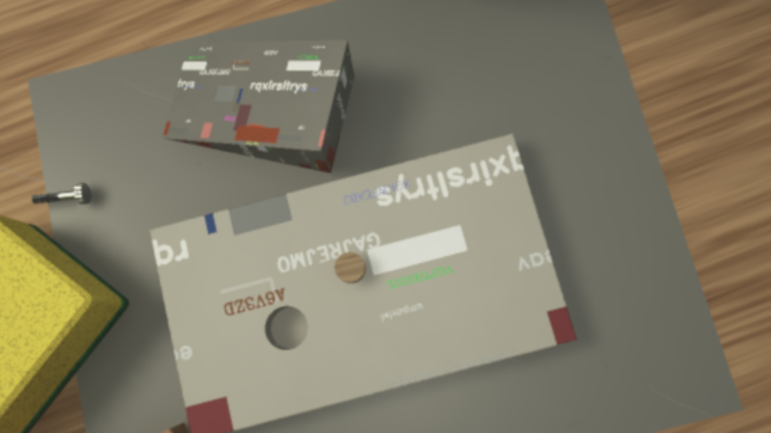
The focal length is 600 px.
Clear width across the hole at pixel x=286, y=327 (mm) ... 18
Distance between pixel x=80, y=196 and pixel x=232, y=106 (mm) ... 77
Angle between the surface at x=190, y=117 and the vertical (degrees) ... 66
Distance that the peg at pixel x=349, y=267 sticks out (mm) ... 7
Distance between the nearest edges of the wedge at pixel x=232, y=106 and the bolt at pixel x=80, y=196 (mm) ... 38
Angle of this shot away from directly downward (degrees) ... 11
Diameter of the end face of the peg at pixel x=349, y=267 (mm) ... 12
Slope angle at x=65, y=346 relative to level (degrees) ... 89
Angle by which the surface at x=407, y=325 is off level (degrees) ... 0
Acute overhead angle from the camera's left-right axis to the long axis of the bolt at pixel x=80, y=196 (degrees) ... 6
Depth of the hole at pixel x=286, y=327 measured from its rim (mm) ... 12
